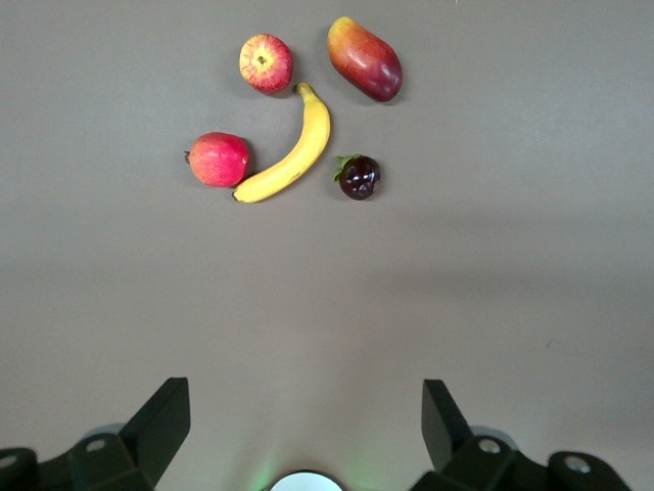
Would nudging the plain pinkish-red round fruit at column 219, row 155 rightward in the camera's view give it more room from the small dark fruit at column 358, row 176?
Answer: No.
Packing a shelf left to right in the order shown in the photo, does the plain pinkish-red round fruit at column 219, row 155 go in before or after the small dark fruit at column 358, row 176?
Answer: Before.
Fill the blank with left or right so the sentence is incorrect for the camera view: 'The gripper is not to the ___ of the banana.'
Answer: Right.
